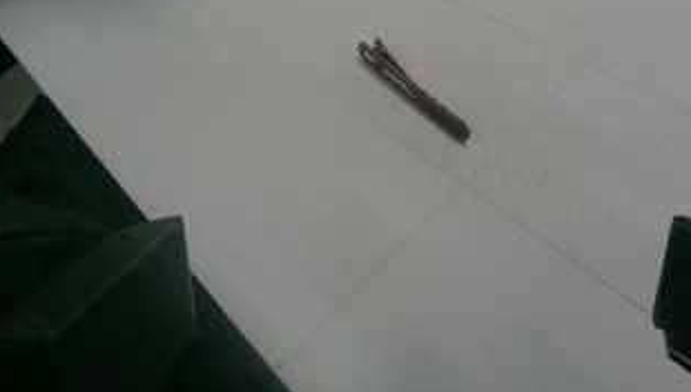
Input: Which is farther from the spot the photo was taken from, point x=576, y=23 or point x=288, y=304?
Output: point x=576, y=23
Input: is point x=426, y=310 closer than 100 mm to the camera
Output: no
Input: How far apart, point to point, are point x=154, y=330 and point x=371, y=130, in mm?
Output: approx. 174 mm
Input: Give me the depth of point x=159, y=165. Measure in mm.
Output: approx. 255 mm
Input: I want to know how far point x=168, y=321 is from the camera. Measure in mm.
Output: approx. 82 mm
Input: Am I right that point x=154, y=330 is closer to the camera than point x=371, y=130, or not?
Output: yes
